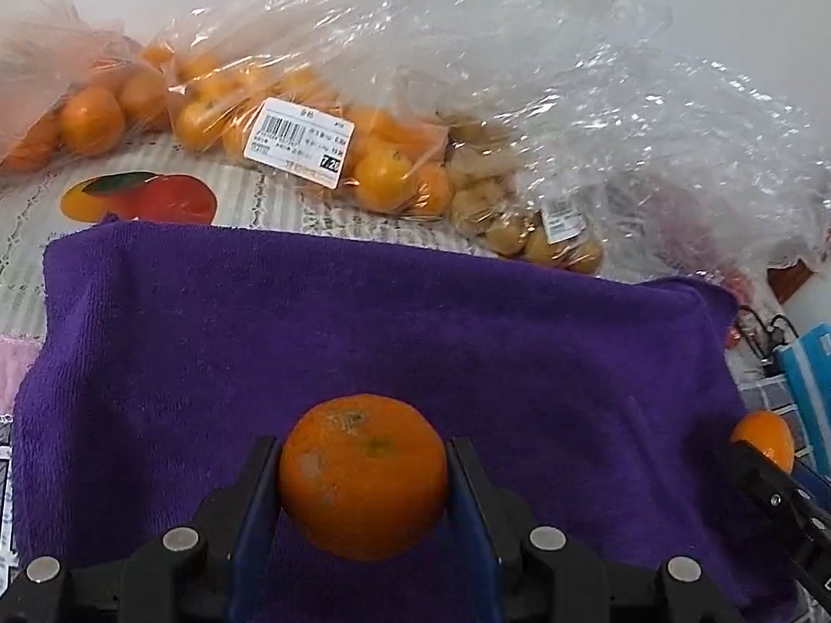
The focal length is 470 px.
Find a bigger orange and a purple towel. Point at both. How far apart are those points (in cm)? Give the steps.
Bigger orange: at (363, 463), depth ≈ 9.6 cm
Purple towel: at (593, 398), depth ≈ 21.8 cm
Gap across the image ≈ 11.8 cm
Depth gap = 21.8 − 9.6 = 12.2 cm
Straight-line distance = √(gap across the image² + depth gap²) = √(11.8² + 12.2²) = 17.0 cm
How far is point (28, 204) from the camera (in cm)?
19.4
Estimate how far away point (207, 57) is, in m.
0.231
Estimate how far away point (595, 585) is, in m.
0.060
